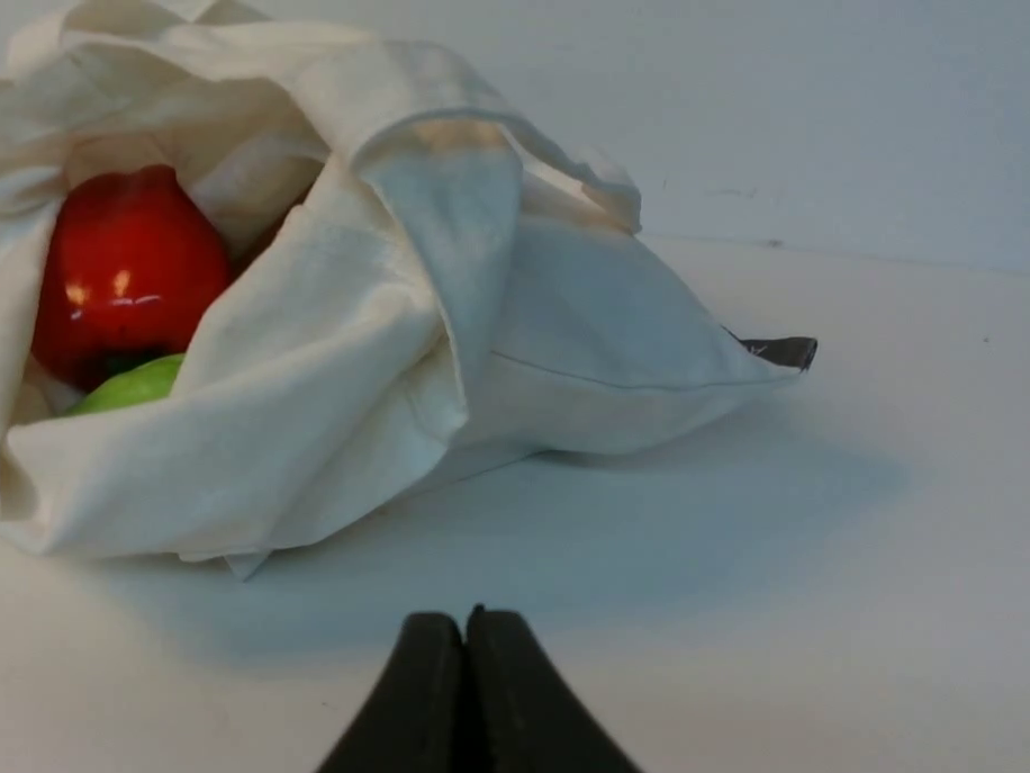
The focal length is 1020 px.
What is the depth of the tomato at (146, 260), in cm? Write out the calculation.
Actual span: about 5.5 cm
Opposite edges: (39, 305), (216, 232)
Apparent span = sqrt((216 - 39)^2 + (305 - 232)^2) = 191 px
Depth = focal length * actual span / apparent span = 1020 * 5.5 / 191 = 29.4 cm
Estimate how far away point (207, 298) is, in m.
0.296
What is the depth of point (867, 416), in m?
0.393
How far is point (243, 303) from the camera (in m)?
0.245
